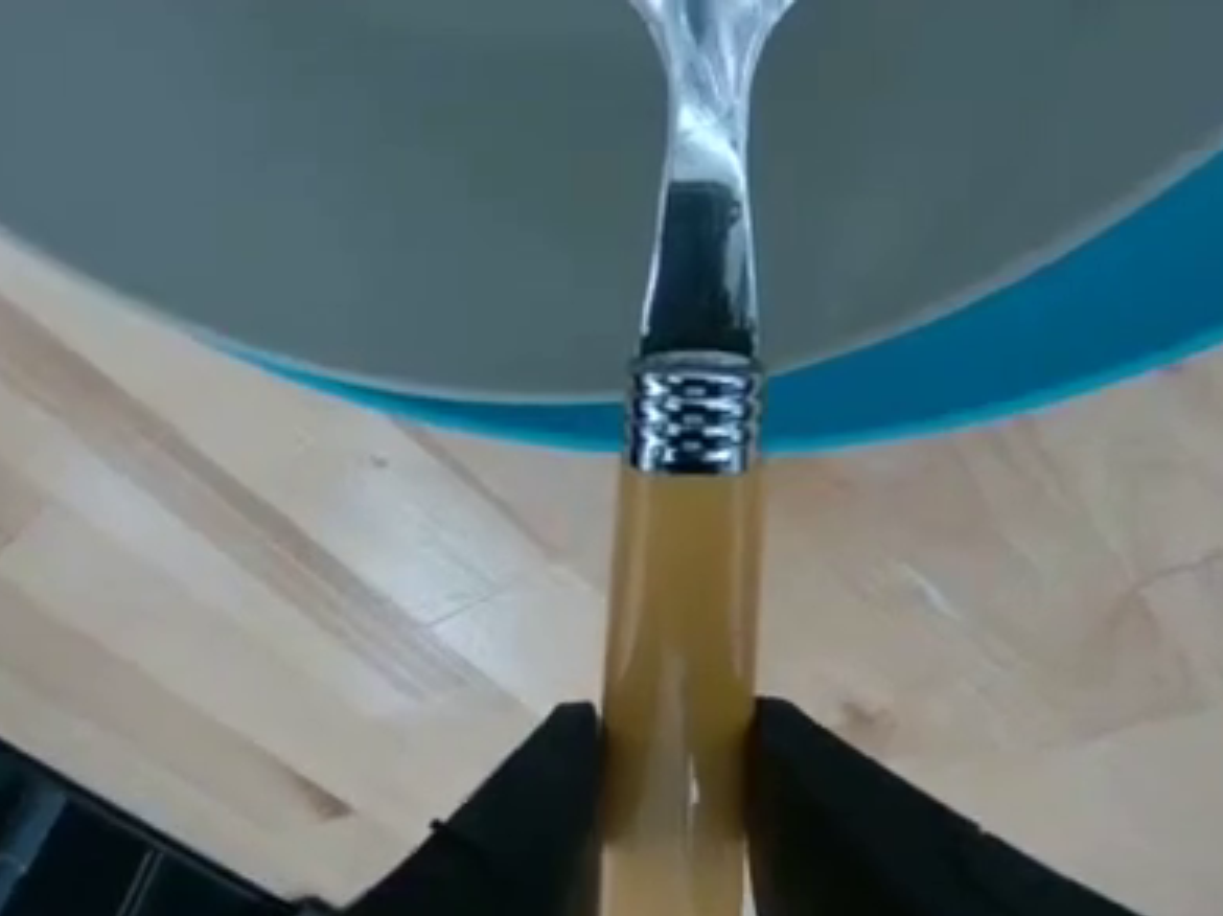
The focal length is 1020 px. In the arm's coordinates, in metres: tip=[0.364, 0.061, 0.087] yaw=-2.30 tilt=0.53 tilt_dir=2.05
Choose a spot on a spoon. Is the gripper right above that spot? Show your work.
Spoon: at (688, 490)
Where the gripper would land: (671, 742)
Error right in the image: about -0.002 m
Error up in the image: about 0.029 m
Image right, in the arm's axes = (cos(yaw), sin(yaw)) = (cos(-2.30), sin(-2.30)) = (-0.666, -0.746)
Image up, in the arm's axes = (-sin(yaw), cos(yaw)) = (0.746, -0.666)
Move = error right * image right + error up * image up = -0.002 * (-0.666, -0.746) + 0.029 * (0.746, -0.666) = (0.023, -0.018) m
Target = tip + move = (0.364, 0.061) + (0.023, -0.018) = (0.387, 0.043) m
Length of the move = sqrt(0.023^2 + (-0.018)^2) = 0.029 m
Lined up (within 0.02 m)? 0.029 >= 0.02, so no
